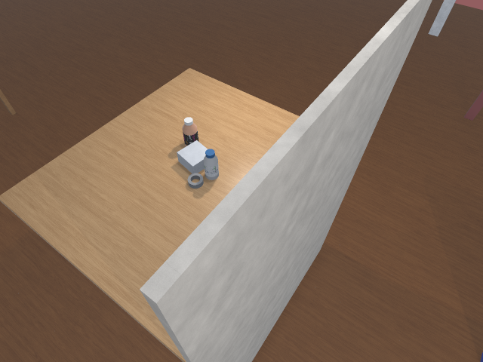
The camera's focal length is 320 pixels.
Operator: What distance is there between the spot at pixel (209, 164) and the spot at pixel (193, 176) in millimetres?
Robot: 83
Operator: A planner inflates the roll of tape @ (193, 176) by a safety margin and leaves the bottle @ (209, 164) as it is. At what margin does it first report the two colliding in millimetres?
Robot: 14
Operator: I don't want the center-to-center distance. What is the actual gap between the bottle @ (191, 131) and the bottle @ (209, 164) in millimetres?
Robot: 118
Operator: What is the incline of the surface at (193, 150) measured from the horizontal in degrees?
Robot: 0
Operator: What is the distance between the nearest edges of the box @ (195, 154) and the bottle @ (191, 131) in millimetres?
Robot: 9
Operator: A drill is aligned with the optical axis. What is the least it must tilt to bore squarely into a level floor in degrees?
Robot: 39
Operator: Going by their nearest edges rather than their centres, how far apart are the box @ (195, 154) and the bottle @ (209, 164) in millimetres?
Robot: 15
